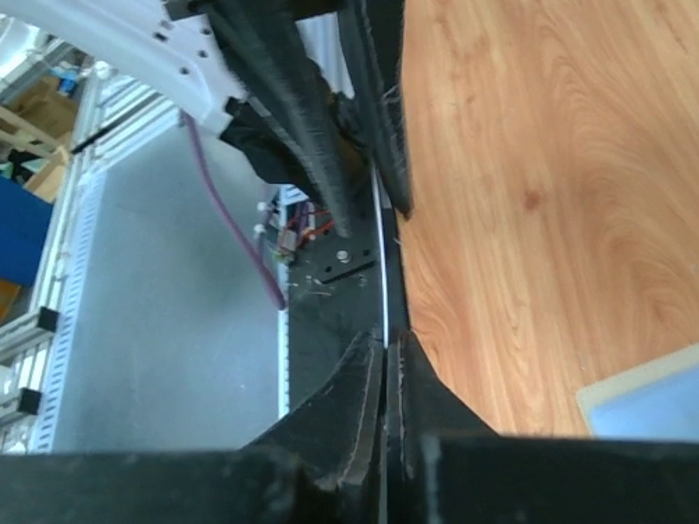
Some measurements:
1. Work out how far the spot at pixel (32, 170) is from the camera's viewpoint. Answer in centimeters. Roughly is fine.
Around 340cm.
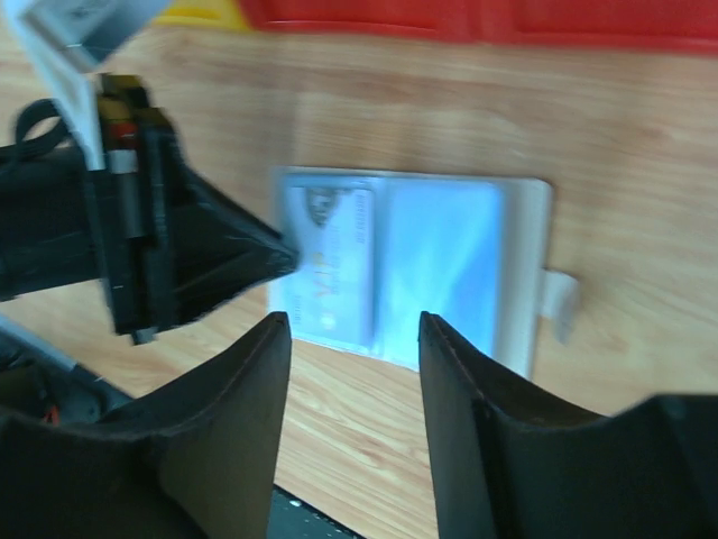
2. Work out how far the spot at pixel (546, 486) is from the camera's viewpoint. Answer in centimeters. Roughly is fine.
Around 5cm.
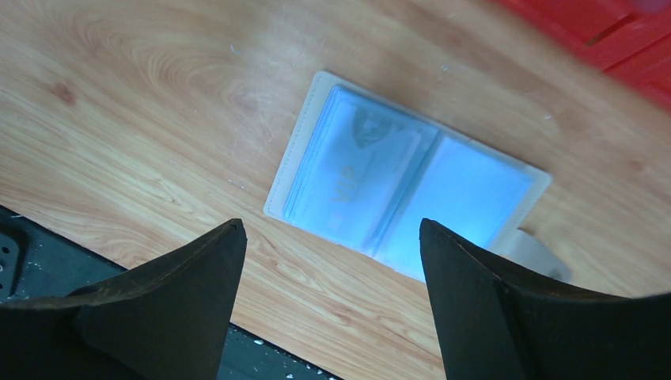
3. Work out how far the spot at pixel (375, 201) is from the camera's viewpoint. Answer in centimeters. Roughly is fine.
Around 22cm.
